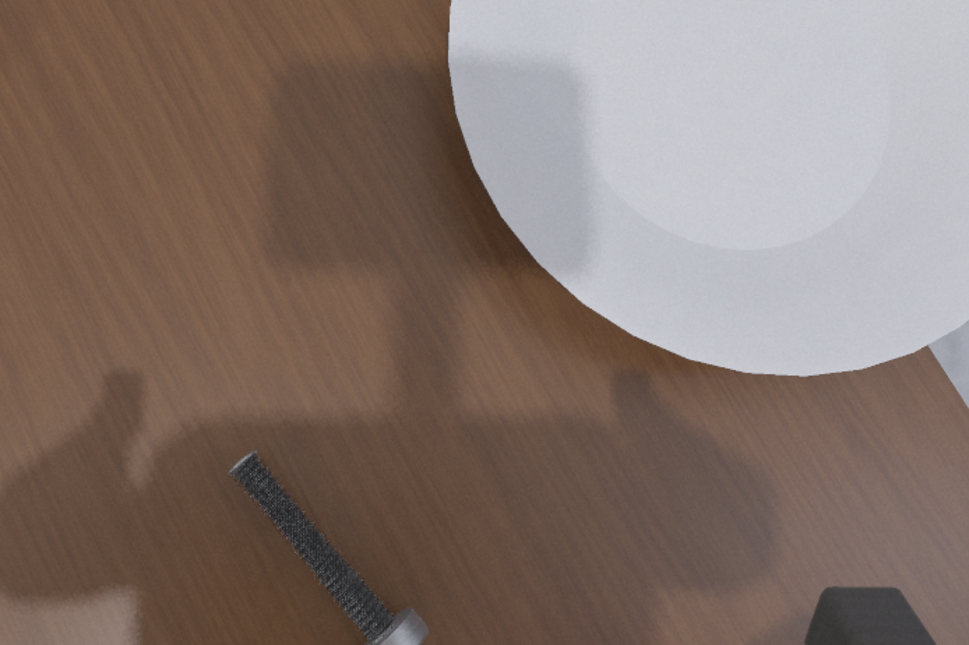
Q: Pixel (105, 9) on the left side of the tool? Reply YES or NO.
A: YES
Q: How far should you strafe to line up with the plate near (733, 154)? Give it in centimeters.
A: Best guess: 9.0 centimeters to the right.
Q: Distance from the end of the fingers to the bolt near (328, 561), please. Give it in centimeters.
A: 9.3 centimeters away.
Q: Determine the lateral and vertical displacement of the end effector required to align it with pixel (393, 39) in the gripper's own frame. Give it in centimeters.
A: 0.7 centimeters to the right and 2.6 centimeters up, roughly.
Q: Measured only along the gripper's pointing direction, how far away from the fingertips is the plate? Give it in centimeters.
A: It's 13.9 centimeters.
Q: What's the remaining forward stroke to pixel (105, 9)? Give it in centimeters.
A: Around 15.7 centimeters to go.
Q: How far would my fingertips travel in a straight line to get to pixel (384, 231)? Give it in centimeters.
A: My estimate: 12.6 centimeters.
